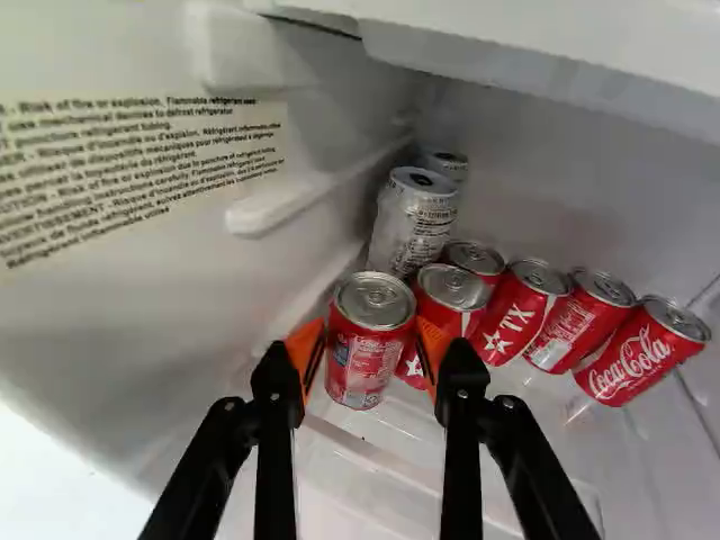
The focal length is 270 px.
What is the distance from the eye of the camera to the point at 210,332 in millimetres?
118

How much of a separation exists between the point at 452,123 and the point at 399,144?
0.320 feet

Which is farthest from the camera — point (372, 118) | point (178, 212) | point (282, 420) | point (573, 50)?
point (372, 118)

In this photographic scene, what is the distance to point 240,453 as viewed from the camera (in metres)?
0.12

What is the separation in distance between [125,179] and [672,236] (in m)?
0.44

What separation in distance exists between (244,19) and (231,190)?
53mm

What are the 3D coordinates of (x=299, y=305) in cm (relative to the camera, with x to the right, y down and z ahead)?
(-4.9, 1.6, 18.5)

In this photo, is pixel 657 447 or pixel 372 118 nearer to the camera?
pixel 372 118

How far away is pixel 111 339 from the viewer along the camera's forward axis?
7.9 centimetres

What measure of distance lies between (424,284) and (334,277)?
0.237 feet

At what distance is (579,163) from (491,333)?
0.21 metres

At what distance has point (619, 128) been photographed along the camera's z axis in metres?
0.25

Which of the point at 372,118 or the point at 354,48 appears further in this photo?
the point at 372,118

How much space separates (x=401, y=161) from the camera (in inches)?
10.67

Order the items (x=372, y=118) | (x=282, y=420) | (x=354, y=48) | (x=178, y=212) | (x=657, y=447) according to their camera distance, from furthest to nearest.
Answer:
(x=657, y=447)
(x=372, y=118)
(x=354, y=48)
(x=282, y=420)
(x=178, y=212)

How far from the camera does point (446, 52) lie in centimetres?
7.6

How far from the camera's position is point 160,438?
111mm

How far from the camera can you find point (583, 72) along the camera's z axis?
64 millimetres

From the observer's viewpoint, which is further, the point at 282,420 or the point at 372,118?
the point at 372,118

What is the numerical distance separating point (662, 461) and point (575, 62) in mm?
429

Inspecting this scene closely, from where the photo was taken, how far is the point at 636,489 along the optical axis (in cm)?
29.5

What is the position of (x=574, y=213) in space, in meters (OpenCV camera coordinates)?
(0.232, -0.080, 0.304)

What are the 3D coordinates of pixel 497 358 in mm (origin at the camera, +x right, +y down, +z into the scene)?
(124, 74, 263)
